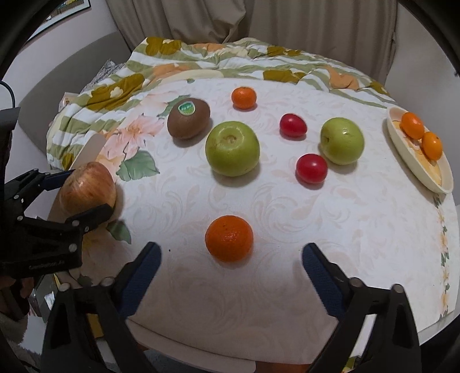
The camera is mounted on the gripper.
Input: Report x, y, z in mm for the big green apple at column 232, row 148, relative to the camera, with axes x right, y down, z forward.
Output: (2, -41, 146)
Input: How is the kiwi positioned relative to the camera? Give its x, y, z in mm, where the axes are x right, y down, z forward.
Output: (-47, -90, 184)
